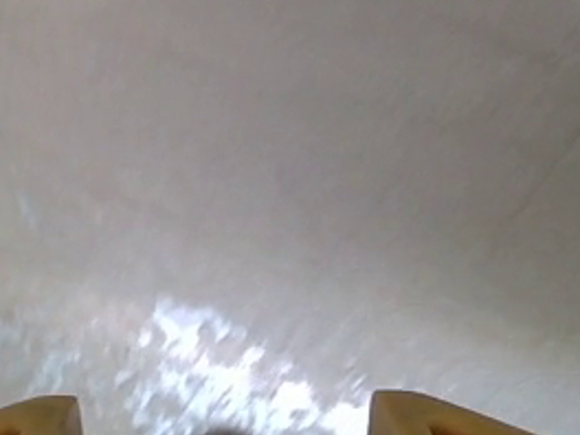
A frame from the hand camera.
For point (471, 124) and point (187, 258), whose distance to the camera is larger? point (187, 258)
What's the camera's distance to point (157, 357) (centimetres)? 17.5 centimeters
Could you estimate how far point (168, 409) is from the camera (centimetres)? 17.5 centimeters
